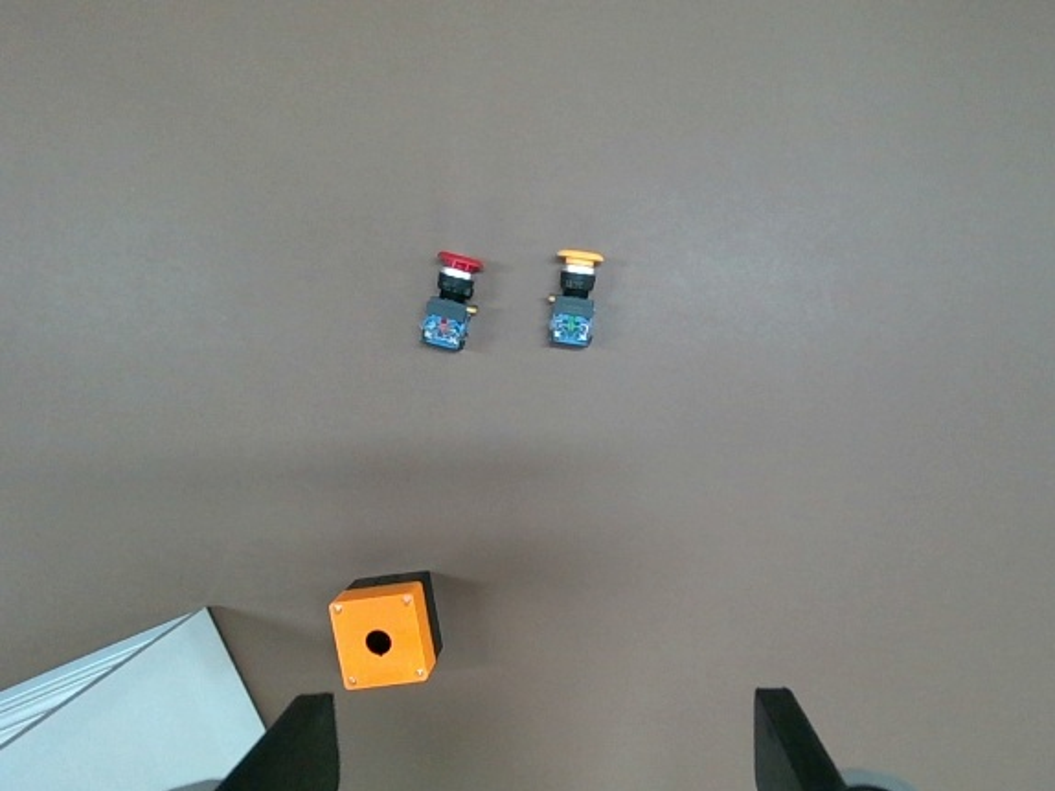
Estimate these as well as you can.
Q: narrower than 3.5 cm, the orange box?
(A) Yes (B) No
A: (B) No
Q: What's the range from the camera to the red-capped button?
(A) 16 cm (B) 38 cm (C) 25 cm (D) 58 cm
A: (D) 58 cm
Q: What distance is there between the orange box @ (386, 626) and the red-capped button @ (451, 258)?
(A) 62 cm (B) 254 cm (C) 126 cm (D) 31 cm
A: (D) 31 cm
